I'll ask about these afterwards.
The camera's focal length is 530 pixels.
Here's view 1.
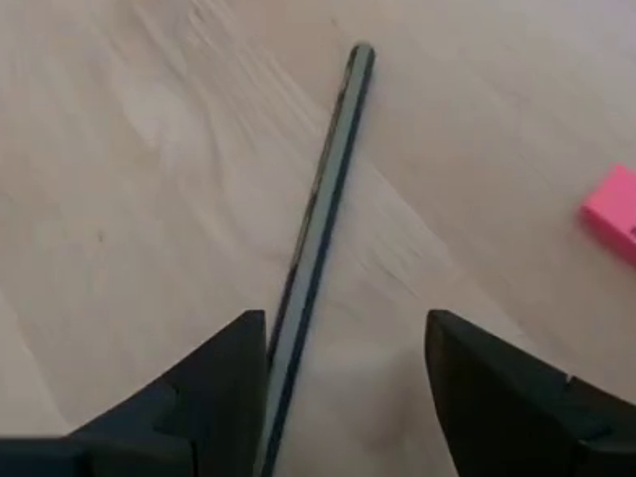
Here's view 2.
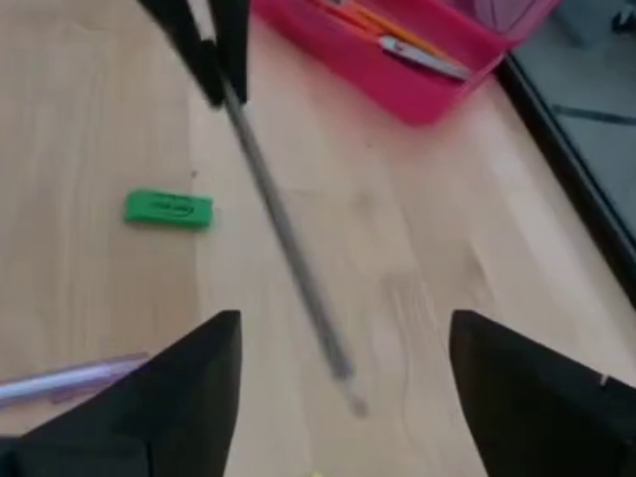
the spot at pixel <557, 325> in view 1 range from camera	125 mm
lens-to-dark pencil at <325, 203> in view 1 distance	133 mm
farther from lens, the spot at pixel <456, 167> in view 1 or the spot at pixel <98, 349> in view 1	the spot at pixel <456, 167> in view 1
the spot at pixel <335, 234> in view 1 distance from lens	131 mm
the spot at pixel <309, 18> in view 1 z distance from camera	165 mm
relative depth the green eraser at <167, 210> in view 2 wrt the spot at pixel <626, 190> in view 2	-1774 mm
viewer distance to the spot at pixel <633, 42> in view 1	174 mm
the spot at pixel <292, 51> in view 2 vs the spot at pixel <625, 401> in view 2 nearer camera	the spot at pixel <625, 401> in view 2
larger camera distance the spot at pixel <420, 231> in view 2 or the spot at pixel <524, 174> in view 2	the spot at pixel <524, 174> in view 2
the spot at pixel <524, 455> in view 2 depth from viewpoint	80 mm
